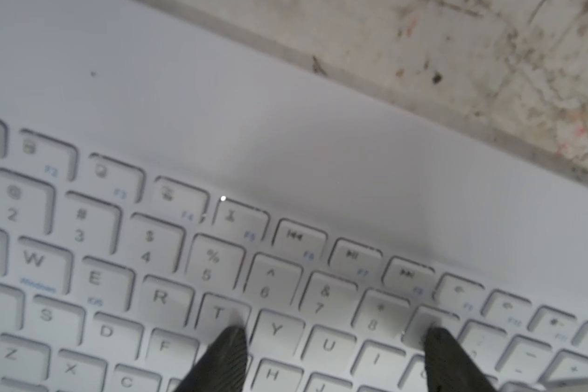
Looking through the camera, the wireless keyboard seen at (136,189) is about 8 cm away.
In the photo, the wireless keyboard is found to the left of the gripper.
The gripper-frame vertical offset from the gripper line to the wireless keyboard comes out to 4 cm up.
